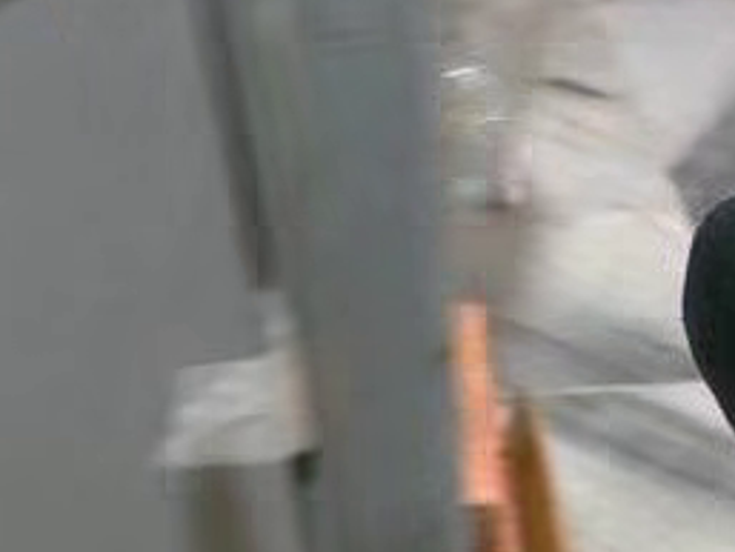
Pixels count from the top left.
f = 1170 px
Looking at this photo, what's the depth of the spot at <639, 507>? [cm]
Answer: 105.2
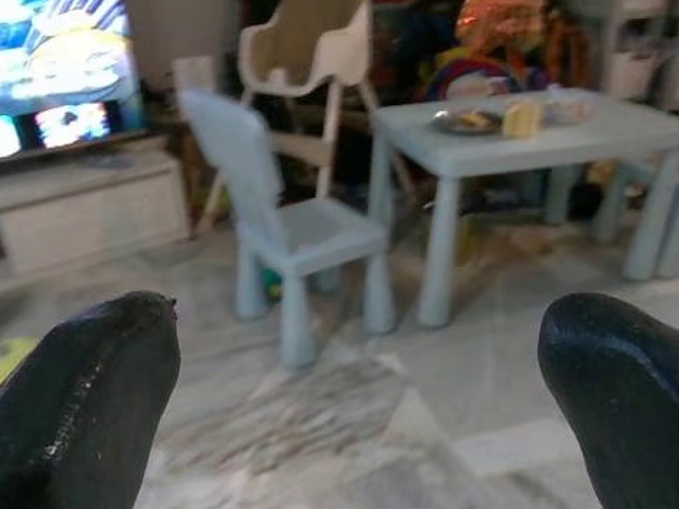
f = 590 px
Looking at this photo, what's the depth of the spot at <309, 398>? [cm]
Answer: 129.0
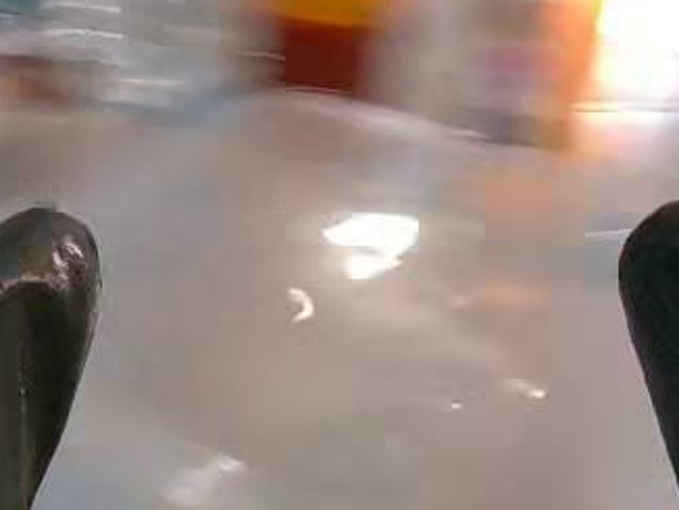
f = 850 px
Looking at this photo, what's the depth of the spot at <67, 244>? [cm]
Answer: 8.8
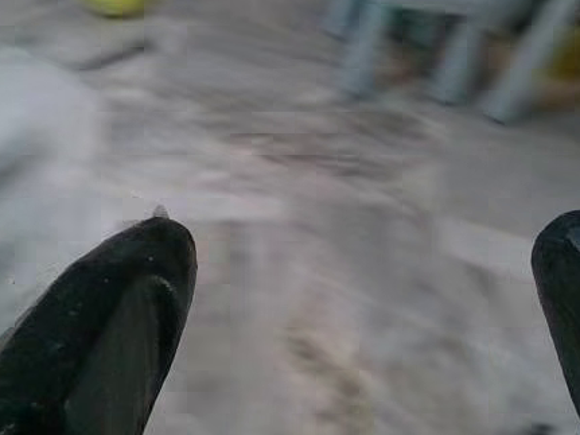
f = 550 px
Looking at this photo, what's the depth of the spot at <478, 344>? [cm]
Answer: 94.1
